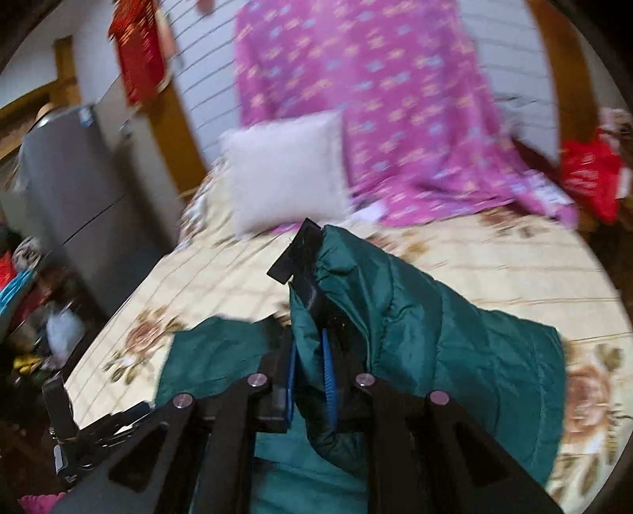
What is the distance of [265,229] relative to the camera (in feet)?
2.572

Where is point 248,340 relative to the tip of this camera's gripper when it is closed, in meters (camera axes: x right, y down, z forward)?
(-0.098, 0.081, 0.258)

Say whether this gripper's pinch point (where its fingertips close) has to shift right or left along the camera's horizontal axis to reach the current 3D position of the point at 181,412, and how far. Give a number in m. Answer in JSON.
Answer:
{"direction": "left", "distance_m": 0.039}

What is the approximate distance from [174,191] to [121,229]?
45.3cm

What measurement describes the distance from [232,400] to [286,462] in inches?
9.35

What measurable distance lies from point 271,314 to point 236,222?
0.446m

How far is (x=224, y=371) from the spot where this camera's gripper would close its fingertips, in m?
0.281

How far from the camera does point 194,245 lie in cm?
87.8

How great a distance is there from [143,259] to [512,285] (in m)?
1.882

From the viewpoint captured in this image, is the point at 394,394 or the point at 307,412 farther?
the point at 307,412

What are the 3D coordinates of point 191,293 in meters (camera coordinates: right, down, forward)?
(-0.315, 0.064, 0.611)

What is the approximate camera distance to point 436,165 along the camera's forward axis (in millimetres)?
661

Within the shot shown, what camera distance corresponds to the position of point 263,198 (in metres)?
0.731

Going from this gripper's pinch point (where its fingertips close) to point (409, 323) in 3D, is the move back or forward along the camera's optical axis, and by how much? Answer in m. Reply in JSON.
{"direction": "back", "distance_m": 0.029}

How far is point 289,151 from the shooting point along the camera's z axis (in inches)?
26.67

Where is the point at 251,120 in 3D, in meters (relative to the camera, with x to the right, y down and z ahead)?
(-0.193, -0.529, 0.723)

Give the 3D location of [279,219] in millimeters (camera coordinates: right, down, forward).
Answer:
(-83, -161, 754)

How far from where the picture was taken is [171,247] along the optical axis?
1.675 metres

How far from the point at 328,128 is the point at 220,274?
1.819ft

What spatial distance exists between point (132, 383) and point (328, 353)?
0.543 meters

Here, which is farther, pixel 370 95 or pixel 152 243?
pixel 152 243

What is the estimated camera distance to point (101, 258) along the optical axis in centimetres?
110.2

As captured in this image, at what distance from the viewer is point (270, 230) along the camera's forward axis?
78.7cm

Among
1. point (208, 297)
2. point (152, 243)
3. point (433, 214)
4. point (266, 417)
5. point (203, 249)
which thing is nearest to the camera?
point (266, 417)

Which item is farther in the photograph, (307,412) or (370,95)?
(370,95)

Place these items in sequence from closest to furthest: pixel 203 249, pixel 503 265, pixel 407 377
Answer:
pixel 407 377
pixel 503 265
pixel 203 249

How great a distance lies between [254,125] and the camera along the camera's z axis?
72.0 cm
